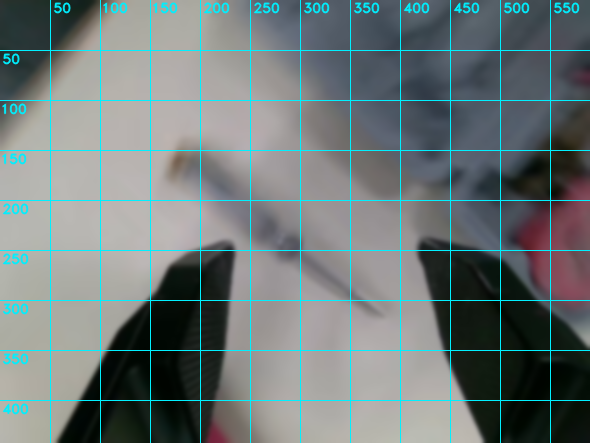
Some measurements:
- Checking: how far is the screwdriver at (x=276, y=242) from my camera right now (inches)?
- 6.6 inches
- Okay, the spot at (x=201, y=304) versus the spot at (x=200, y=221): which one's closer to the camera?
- the spot at (x=201, y=304)
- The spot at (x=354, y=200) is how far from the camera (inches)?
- 6.7 inches
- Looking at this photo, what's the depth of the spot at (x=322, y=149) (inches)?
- 6.4 inches
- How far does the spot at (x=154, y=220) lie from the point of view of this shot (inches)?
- 6.2 inches
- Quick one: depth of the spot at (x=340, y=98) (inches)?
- 6.0 inches
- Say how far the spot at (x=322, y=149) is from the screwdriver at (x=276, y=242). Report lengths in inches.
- 1.8 inches
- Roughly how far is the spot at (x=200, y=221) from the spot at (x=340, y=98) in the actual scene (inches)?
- 3.2 inches
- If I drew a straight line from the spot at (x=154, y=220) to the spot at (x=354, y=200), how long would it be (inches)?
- 3.6 inches
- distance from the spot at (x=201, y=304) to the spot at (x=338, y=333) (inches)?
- 4.9 inches
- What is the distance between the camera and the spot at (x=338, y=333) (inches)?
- 7.1 inches
